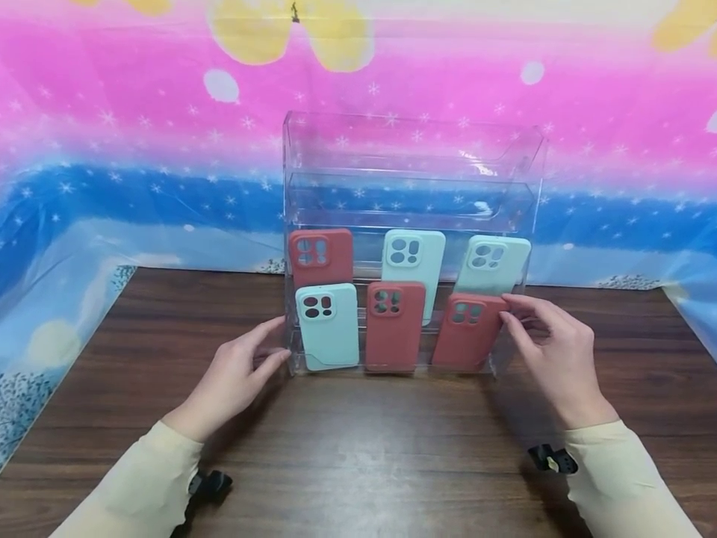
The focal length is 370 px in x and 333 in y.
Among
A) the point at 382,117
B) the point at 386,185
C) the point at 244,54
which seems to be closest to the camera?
the point at 244,54

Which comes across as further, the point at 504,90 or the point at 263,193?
the point at 263,193

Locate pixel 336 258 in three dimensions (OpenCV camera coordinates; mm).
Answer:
(-26, -14, 460)

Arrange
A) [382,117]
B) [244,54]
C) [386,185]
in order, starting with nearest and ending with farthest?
[244,54] → [382,117] → [386,185]

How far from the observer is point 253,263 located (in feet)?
2.186

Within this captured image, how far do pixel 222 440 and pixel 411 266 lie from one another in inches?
13.36

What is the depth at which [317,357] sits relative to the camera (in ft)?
1.719

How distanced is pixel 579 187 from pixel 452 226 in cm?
19.7

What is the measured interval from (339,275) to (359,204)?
15.3 cm

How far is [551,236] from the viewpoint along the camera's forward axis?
24.30 inches

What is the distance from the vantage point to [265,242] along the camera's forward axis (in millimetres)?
628

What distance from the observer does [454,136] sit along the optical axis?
491 mm

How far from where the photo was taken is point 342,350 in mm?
524

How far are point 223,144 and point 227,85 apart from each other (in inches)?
3.23

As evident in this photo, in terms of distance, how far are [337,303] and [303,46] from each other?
321mm

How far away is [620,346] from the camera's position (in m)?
0.604

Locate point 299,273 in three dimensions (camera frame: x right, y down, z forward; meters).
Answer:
(-0.073, 0.006, 0.467)

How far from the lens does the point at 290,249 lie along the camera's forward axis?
1.470 ft

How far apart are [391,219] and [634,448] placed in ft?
1.396

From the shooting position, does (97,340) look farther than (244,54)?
Yes

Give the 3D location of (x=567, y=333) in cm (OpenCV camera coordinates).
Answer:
(21.8, 7.5, 38.2)

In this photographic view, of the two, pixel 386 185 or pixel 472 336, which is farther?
pixel 386 185

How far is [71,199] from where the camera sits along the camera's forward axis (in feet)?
1.869
